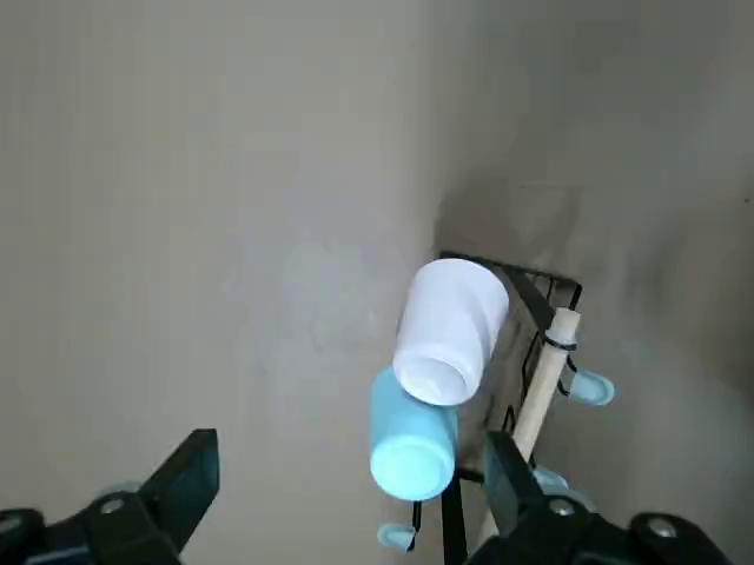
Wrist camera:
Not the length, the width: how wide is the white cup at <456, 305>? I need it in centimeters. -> About 6.6 centimeters across.
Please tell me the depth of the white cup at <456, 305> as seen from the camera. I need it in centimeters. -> 30.6 centimeters from the camera.
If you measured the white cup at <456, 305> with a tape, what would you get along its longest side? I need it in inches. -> I'd put the white cup at <456, 305> at 4.2 inches.
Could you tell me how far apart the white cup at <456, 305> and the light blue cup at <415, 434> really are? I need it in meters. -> Best guess: 0.089 meters.
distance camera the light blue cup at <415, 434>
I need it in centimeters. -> That's 29.7 centimeters.
